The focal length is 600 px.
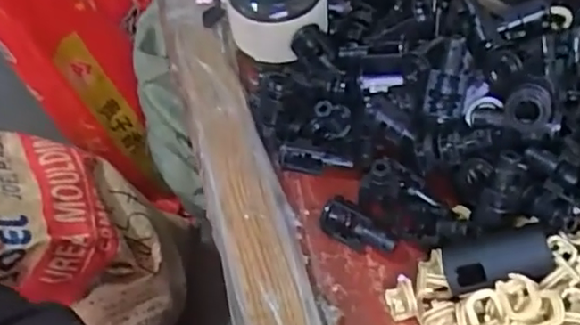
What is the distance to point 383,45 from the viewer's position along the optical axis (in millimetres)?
444

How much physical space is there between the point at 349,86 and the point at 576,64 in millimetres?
156

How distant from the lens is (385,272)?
39.2 centimetres

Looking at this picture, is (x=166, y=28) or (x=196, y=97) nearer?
(x=196, y=97)

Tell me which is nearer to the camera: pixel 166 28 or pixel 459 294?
pixel 459 294

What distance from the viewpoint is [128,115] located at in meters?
1.077

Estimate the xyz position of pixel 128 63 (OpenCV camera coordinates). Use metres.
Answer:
(-0.259, -0.157, 1.048)

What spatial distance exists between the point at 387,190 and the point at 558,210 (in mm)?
106

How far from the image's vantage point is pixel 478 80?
1.291 ft

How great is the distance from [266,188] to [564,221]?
19.5 centimetres

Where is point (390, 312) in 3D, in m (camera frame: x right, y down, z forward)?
(0.064, 0.095, 0.372)

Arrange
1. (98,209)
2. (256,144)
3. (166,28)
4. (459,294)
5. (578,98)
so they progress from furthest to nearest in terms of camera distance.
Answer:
(98,209) > (166,28) > (256,144) > (578,98) > (459,294)

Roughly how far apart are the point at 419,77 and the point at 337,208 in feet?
0.350

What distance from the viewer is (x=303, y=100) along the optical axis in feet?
1.487

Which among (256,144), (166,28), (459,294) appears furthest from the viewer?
(166,28)

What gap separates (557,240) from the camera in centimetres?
34.7

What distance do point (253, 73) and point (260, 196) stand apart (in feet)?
0.487

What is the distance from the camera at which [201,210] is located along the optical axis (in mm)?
930

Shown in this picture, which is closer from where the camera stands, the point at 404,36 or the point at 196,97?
the point at 404,36

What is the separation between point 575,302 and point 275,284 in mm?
180

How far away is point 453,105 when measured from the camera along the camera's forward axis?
387mm

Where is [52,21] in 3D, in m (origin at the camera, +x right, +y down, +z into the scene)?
(-0.325, -0.191, 0.910)

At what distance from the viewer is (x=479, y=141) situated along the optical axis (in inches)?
14.54
